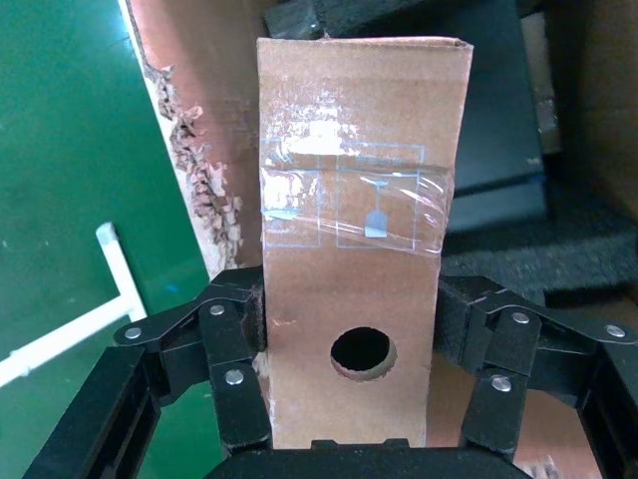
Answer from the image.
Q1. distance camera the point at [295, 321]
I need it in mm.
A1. 138 mm

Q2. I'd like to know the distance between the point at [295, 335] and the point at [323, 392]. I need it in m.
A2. 0.023 m

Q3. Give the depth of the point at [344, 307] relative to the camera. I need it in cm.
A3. 13.5 cm

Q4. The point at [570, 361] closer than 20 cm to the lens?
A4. yes

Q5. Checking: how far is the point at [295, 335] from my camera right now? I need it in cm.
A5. 13.9 cm

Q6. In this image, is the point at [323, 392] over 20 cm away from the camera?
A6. no

